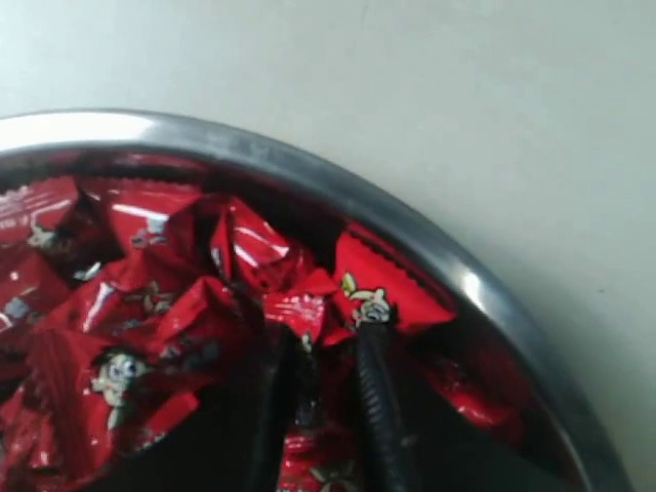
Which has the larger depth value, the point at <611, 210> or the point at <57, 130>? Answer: The point at <611, 210>
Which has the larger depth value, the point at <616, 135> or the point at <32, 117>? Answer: The point at <616, 135>
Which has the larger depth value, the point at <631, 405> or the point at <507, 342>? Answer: The point at <631, 405>
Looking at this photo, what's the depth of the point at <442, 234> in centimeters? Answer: About 10.3 centimetres
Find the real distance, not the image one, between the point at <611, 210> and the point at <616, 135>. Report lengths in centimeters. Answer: About 2.0 centimetres
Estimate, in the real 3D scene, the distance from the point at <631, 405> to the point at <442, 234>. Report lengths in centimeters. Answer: About 8.1 centimetres
